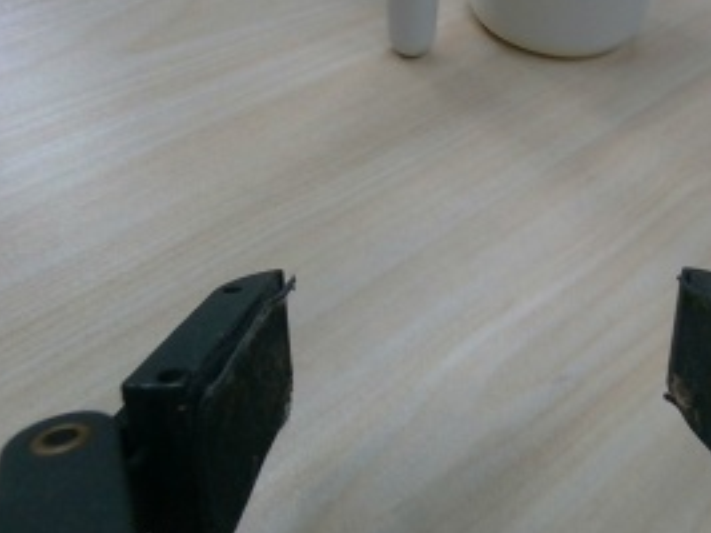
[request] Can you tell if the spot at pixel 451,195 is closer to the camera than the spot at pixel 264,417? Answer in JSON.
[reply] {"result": false}
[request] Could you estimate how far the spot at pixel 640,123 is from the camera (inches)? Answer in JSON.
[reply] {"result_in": 7.5}
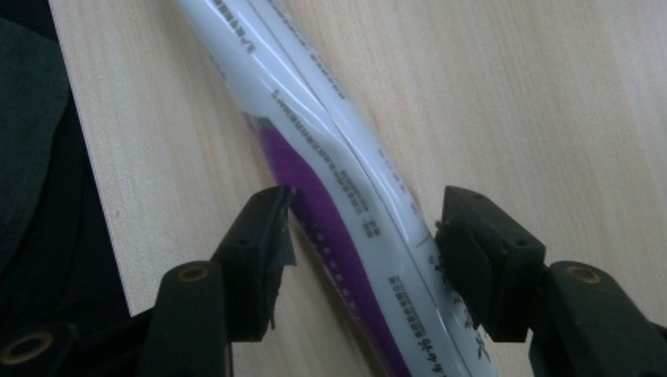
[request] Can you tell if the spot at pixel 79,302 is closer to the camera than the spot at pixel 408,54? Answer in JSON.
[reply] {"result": false}
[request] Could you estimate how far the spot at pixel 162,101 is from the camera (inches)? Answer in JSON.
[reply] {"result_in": 4.6}
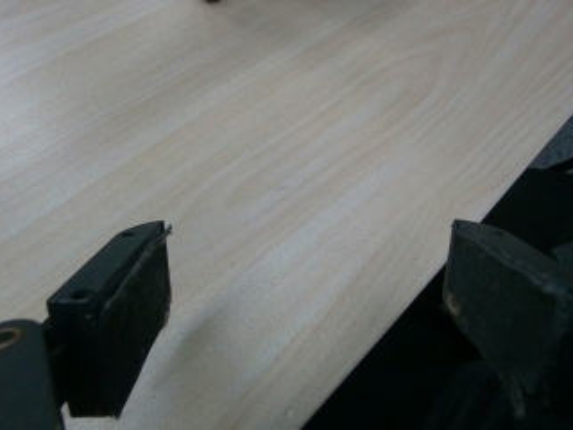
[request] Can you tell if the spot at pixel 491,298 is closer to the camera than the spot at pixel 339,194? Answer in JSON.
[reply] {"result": true}
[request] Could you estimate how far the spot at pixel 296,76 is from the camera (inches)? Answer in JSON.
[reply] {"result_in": 7.1}
